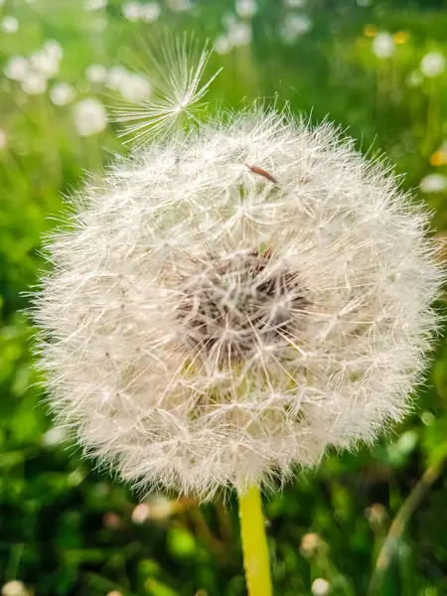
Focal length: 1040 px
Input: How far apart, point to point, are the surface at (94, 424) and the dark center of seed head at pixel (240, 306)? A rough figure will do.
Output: 0.02m.
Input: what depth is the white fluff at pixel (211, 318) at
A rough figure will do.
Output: 0.11m.
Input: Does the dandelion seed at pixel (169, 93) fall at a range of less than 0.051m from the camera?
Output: No.
